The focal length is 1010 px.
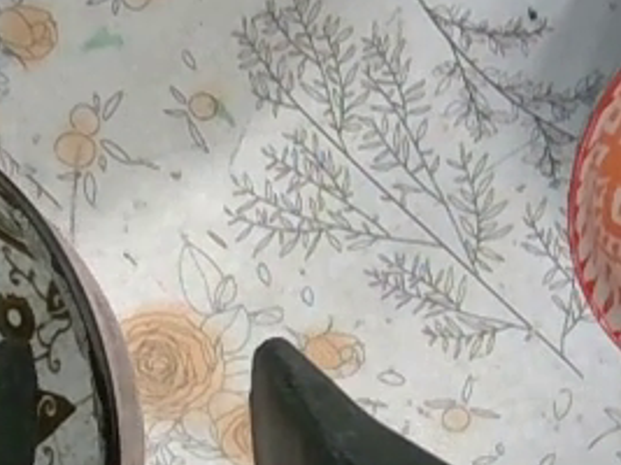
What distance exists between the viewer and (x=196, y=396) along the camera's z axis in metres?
0.34

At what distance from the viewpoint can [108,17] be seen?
29.3 centimetres

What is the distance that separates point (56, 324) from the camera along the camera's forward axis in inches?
7.13

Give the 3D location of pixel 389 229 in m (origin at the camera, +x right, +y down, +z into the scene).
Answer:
(0.023, -0.001, 0.319)

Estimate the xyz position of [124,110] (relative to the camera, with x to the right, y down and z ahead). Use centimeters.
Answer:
(-5.8, -3.7, 30.3)

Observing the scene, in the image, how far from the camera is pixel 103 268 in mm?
320

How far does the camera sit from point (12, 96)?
0.983ft

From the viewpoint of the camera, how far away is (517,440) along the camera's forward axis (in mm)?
345

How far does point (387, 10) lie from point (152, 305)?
117 mm

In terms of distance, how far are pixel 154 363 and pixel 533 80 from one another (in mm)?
147

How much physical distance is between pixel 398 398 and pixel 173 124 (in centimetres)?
11.7

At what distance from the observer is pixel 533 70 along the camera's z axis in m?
0.30

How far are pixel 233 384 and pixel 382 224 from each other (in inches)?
2.88

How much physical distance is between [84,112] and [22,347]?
183 mm

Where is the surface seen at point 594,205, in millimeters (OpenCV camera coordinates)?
(74, -7, 286)

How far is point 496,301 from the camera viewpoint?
328 mm

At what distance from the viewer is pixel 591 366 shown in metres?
0.34
